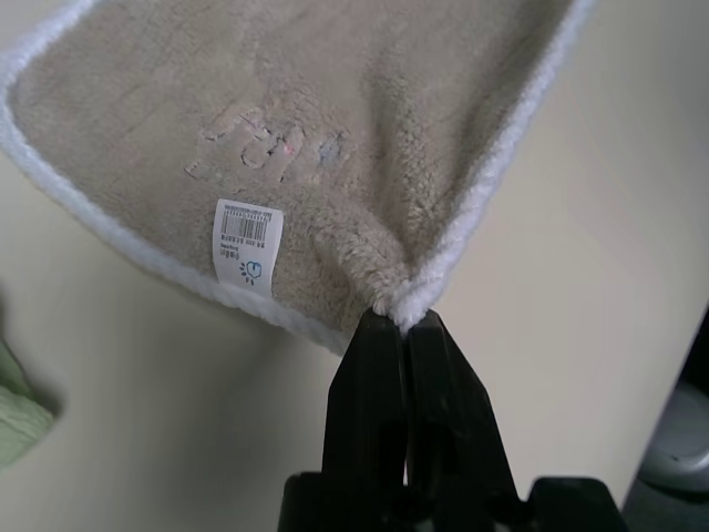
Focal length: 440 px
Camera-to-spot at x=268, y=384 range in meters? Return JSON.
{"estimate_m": 0.201}
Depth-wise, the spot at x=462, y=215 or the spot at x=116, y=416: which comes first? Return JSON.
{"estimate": "spot at x=462, y=215"}
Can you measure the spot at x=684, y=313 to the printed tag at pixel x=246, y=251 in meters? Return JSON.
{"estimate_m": 0.251}
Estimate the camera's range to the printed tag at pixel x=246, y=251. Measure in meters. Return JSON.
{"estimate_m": 0.156}
